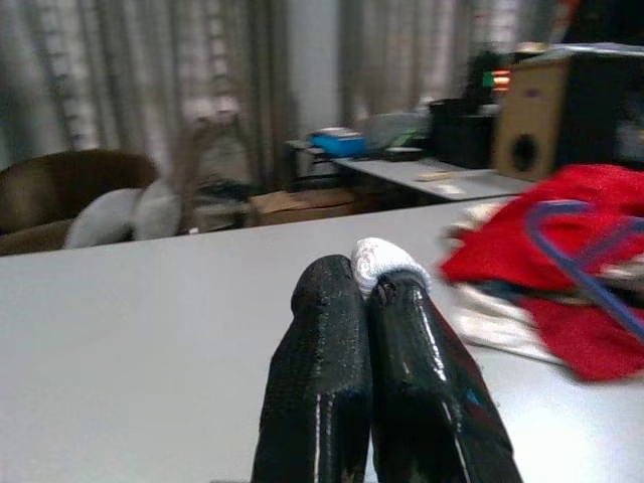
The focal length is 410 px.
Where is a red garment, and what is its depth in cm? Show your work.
Location: (582, 336)
Opposite edges: (540, 299), (628, 375)
Span in the image = sqrt((628 - 540)**2 + (375 - 299)**2) = 116 px
Real span ~ 11.7 cm
Depth = focal length * real span / span in the image = 410 * 11.7 / 116 = 41.4 cm
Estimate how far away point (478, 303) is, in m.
0.45
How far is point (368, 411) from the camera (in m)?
0.06
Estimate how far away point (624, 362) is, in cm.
34.4
